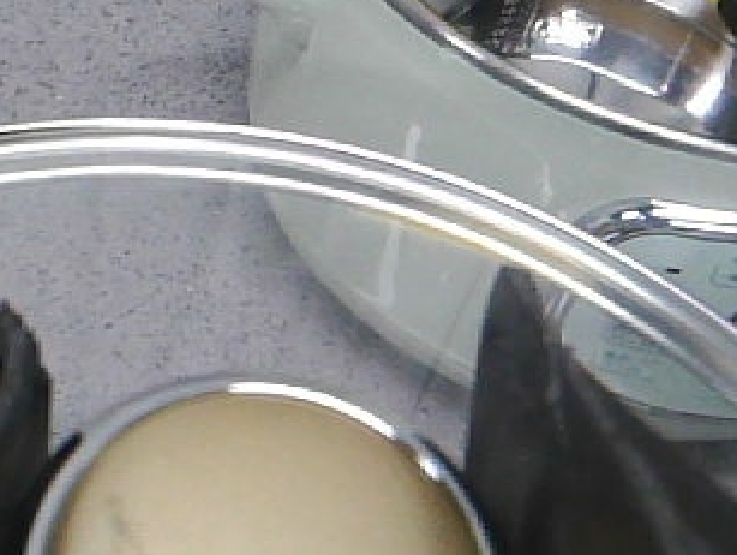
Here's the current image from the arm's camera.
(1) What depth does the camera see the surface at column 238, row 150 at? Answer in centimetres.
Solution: Depth: 19.7 centimetres.
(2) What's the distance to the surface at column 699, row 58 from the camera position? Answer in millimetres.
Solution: 464 millimetres, roughly.
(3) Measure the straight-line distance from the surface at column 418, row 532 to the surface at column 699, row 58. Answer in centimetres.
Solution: My estimate is 39.7 centimetres.
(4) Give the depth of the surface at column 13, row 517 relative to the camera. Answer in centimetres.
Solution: Somewhere near 10.1 centimetres.
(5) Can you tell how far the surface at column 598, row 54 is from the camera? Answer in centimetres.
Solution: It's roughly 47.6 centimetres from the lens.
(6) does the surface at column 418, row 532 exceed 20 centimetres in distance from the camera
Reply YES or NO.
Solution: NO
